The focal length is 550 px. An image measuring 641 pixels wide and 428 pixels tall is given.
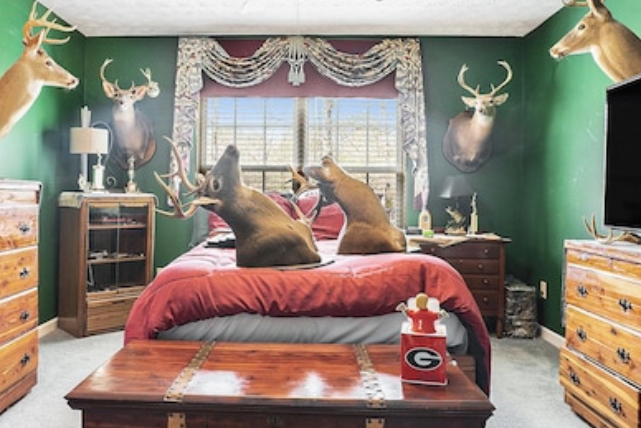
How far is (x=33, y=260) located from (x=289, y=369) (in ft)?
6.36

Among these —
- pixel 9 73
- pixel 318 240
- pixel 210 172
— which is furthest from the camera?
pixel 318 240

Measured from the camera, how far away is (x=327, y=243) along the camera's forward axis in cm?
376

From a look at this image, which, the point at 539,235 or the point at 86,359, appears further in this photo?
the point at 539,235

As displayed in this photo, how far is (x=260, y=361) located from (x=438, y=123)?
373 centimetres

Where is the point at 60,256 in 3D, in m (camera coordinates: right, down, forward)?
(-2.19, 0.36, 4.55)

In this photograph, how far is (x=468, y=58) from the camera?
5175mm

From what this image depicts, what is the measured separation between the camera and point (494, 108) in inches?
199

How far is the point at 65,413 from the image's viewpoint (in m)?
2.80

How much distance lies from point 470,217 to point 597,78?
168 cm

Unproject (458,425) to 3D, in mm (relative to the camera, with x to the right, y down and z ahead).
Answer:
(413, 634, 1680)

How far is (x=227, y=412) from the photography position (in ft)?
5.55

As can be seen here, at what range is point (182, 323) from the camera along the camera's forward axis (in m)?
2.41

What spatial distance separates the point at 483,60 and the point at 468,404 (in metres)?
4.20

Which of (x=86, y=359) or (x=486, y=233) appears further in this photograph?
(x=486, y=233)

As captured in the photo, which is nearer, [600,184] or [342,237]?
[342,237]

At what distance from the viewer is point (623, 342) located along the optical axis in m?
2.53

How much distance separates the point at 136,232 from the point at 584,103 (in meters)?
3.69

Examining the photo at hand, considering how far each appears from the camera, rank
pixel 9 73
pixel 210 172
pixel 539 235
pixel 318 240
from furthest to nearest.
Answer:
1. pixel 539 235
2. pixel 318 240
3. pixel 9 73
4. pixel 210 172

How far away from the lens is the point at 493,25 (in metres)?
4.87

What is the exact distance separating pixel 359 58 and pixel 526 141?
1.73 m

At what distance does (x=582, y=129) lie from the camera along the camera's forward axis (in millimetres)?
4029

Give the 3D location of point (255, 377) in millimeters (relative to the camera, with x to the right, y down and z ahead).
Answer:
(-221, 550, 1860)
